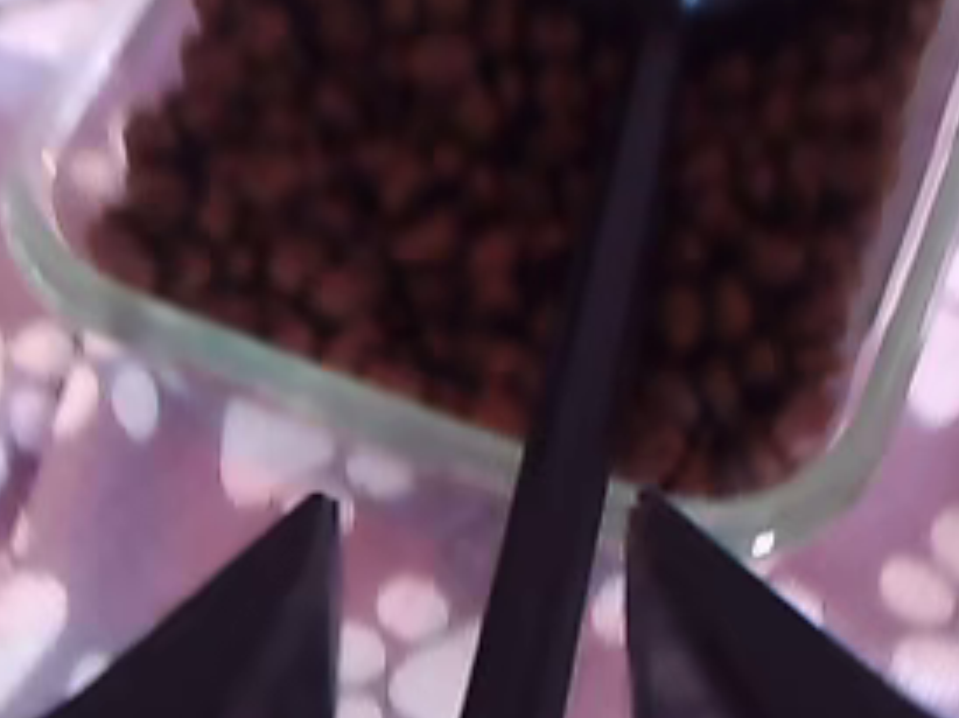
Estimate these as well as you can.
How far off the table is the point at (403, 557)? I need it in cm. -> ~0.0 cm
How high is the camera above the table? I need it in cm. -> ~24.1 cm
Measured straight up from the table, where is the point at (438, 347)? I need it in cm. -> ~4.7 cm
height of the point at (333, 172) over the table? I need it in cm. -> ~4.4 cm
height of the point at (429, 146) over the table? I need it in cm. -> ~4.2 cm
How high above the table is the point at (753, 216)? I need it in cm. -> ~4.5 cm
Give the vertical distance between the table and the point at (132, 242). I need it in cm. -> ~5.3 cm
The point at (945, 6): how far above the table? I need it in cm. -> ~3.8 cm
